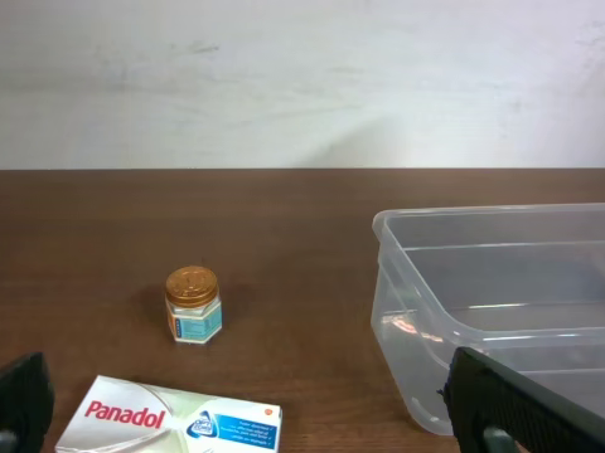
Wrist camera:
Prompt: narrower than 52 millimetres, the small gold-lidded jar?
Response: yes

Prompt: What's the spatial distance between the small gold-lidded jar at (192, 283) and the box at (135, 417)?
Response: 102 millimetres

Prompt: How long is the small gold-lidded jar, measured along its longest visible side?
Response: 59 millimetres

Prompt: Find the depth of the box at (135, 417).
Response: 238 millimetres

